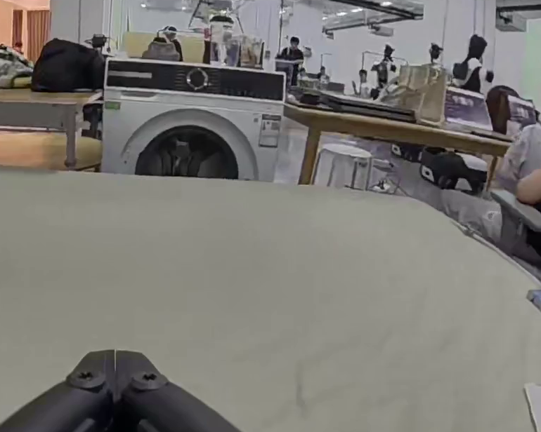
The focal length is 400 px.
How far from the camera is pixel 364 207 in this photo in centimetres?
100.5

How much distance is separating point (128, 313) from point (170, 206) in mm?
380

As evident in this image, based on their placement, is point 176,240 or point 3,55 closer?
point 176,240

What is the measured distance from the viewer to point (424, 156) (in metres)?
4.222

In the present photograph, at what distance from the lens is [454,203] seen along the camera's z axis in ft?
12.596

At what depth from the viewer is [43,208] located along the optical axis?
2.074 feet

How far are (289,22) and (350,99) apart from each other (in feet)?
23.417

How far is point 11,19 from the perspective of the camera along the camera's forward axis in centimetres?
500.9

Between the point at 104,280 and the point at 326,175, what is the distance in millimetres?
2197

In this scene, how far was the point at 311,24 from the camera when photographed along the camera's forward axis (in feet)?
25.398

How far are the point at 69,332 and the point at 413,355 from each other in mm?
385

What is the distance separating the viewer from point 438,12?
18.639ft

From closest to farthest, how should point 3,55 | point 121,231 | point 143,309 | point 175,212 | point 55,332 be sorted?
point 55,332, point 143,309, point 121,231, point 175,212, point 3,55

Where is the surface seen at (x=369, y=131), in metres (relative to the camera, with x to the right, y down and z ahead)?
(0.352, -0.276, 1.369)

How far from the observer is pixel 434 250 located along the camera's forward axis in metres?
0.799

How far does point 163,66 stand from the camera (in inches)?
45.12

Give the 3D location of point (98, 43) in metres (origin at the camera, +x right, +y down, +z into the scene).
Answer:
(-1.025, -1.105, 2.187)

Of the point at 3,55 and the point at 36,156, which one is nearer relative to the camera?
the point at 3,55

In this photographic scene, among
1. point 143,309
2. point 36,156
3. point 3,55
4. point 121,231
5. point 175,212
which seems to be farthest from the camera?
point 36,156

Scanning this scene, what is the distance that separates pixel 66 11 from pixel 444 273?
6.095 m

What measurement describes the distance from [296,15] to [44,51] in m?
7.634

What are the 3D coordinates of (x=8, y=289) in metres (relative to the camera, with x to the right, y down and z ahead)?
(-0.292, 0.093, 0.384)

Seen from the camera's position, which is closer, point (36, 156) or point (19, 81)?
point (19, 81)
